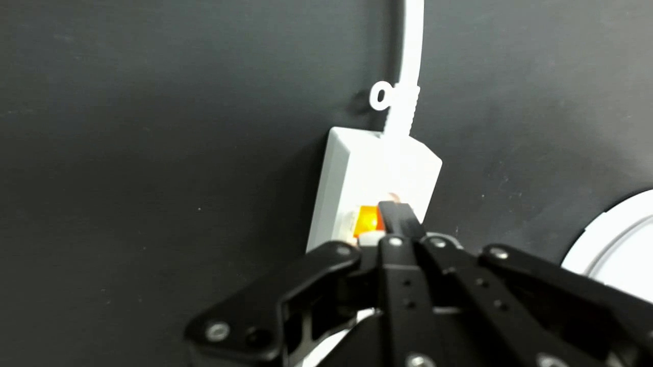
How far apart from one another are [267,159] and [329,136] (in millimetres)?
36

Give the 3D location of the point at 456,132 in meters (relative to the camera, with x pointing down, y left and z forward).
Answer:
(-0.032, -0.077, 0.227)

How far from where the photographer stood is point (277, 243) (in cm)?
22.9

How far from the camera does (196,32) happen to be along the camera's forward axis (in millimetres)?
169

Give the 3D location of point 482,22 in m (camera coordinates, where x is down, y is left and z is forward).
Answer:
(-0.088, -0.082, 0.201)

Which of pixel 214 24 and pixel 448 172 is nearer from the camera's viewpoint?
pixel 214 24

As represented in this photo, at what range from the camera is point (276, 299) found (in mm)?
96

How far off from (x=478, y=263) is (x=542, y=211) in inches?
7.62

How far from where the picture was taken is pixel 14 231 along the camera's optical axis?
0.19m

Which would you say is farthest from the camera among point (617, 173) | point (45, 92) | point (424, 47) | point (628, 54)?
point (617, 173)

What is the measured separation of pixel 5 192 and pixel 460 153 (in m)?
0.24

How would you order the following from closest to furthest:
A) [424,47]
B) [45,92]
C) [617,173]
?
[45,92], [424,47], [617,173]

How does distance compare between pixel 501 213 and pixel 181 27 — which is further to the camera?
pixel 501 213

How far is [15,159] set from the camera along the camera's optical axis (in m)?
0.17

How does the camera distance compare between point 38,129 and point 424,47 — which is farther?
point 424,47

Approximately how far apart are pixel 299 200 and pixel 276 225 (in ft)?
0.07

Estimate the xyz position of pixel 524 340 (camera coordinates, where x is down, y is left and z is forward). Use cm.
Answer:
(3.1, -3.9, 7.5)

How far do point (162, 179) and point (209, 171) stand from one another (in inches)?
0.95

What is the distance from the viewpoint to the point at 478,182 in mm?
248

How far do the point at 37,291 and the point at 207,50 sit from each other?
161 millimetres

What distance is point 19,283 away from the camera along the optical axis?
199mm

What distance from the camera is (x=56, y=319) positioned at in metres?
0.21

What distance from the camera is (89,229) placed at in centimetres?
19.6
